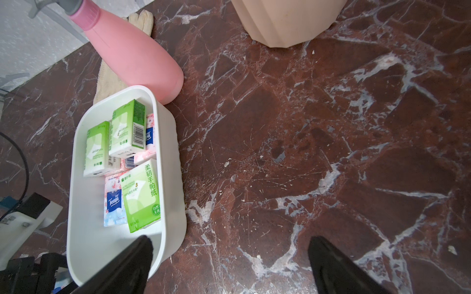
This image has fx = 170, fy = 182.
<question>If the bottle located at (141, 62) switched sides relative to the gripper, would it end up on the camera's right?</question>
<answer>yes</answer>
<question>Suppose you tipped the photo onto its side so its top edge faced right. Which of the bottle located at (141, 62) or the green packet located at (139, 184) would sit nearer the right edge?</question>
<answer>the bottle</answer>
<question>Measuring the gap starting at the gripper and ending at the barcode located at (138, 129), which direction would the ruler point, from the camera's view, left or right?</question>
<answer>left</answer>
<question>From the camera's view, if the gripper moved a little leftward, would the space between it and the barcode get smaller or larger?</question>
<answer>smaller</answer>
